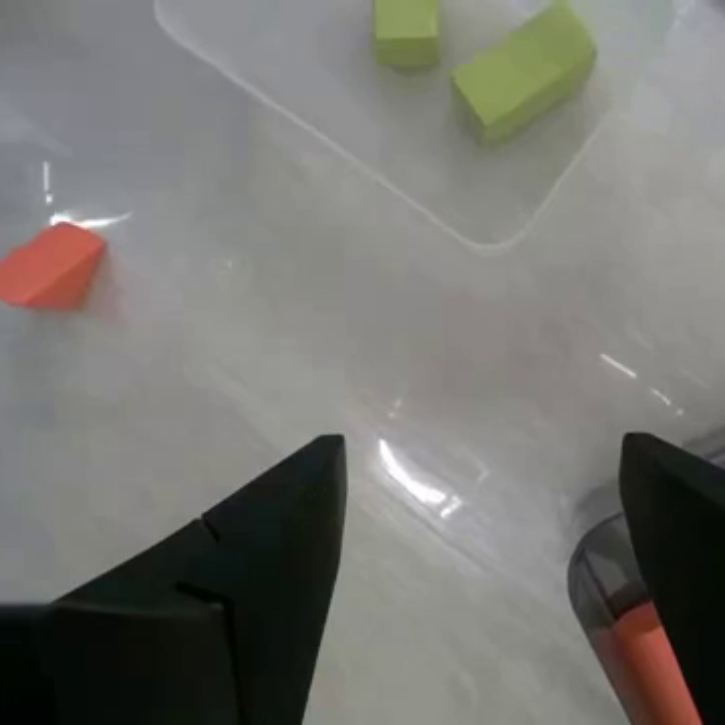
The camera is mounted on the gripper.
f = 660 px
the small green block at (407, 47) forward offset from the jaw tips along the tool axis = 24 centimetres
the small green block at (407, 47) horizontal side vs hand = Left
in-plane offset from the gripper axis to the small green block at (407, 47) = Left by 2 centimetres, up by 8 centimetres
